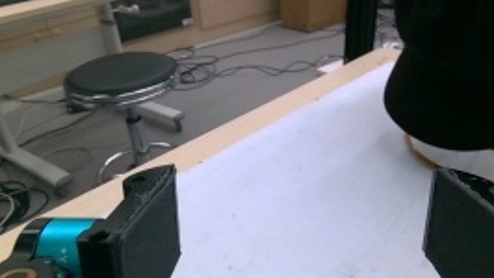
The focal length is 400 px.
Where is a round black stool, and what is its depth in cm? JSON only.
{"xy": [119, 80], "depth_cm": 105.9}
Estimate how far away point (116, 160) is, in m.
1.543
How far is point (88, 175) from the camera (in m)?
1.550
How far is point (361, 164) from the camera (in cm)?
41.9
